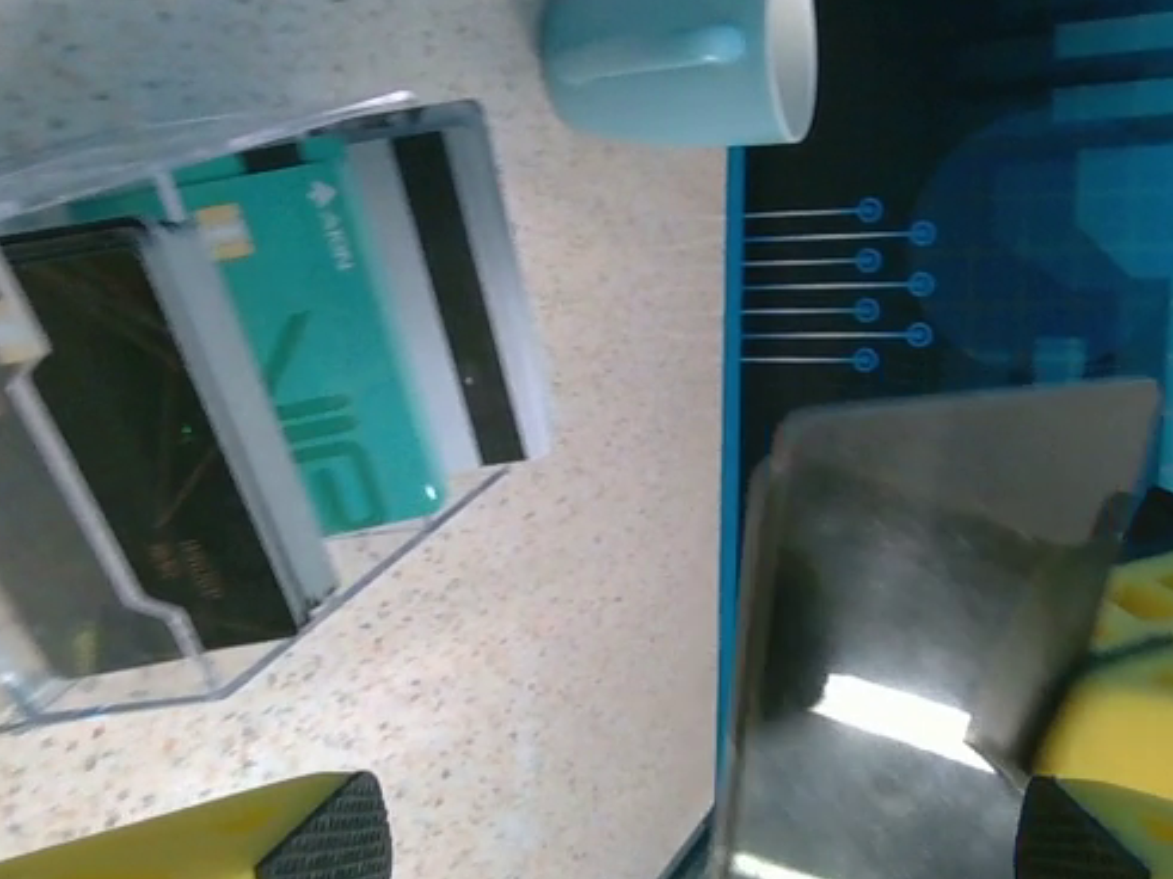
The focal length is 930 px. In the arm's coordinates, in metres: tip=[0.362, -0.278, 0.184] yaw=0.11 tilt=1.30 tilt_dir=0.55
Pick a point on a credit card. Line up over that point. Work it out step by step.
Credit card: at (928, 698)
Going straight down, the gripper lands at: (700, 822)
Offset right in the picture ≈ 0.019 m
Offset up in the picture ≈ 0.010 m
Picture right, in the arm's axes = (cos(yaw), sin(yaw)) = (cos(0.11), sin(0.11)) = (0.994, 0.110)
Picture up, in the arm's axes = (-sin(yaw), cos(yaw)) = (-0.110, 0.994)
Move = offset right · picture right + offset up · picture up = 0.019 · (0.994, 0.110) + 0.010 · (-0.110, 0.994) = (0.018, 0.012) m
New position = tip + move = (0.362, -0.278) + (0.018, 0.012) = (0.380, -0.266) m
Distance to move = √(0.018² + 0.012²) = 0.022 m
Lined up before moving (within 0.02 m)? 0.022 ≥ 0.02, so no
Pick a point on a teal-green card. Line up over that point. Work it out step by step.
Teal-green card: at (330, 352)
Going straight down, the gripper lands at: (700, 822)
Offset right in the picture ≈ 0.086 m (measured parallel to the ground, though from here the point appears left of the landing spot)
Offset up in the picture ≈ 0.058 m
Picture right, in the arm's axes = (cos(yaw), sin(yaw)) = (cos(0.11), sin(0.11)) = (0.994, 0.110)
Picture up, in the arm's axes = (-sin(yaw), cos(yaw)) = (-0.110, 0.994)
Move = offset right · picture right + offset up · picture up = 0.086 · (0.994, 0.110) + 0.058 · (-0.110, 0.994) = (0.079, 0.067) m
New position = tip + move = (0.362, -0.278) + (0.079, 0.067) = (0.441, -0.211) m
Distance to move = √(0.079² + 0.067²) = 0.104 m
Lined up before moving (within 0.02 m)? 0.104 ≥ 0.02, so no
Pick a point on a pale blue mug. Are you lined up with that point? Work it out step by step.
Pale blue mug: at (689, 29)
Going straight down, the gripper lands at: (700, 822)
Offset right in the picture ≈ 0.260 m
Offset up in the picture ≈ 0.196 m
Picture right, in the arm's axes = (cos(yaw), sin(yaw)) = (cos(0.11), sin(0.11)) = (0.994, 0.110)
Picture up, in the arm's axes = (-sin(yaw), cos(yaw)) = (-0.110, 0.994)
Move = offset right · picture right + offset up · picture up = 0.260 · (0.994, 0.110) + 0.196 · (-0.110, 0.994) = (0.237, 0.223) m
New position = tip + move = (0.362, -0.278) + (0.237, 0.223) = (0.599, -0.055) m
Distance to move = √(0.237² + 0.223²) = 0.325 m
Lined up (within 0.02 m)? 0.325 ≥ 0.02, so no
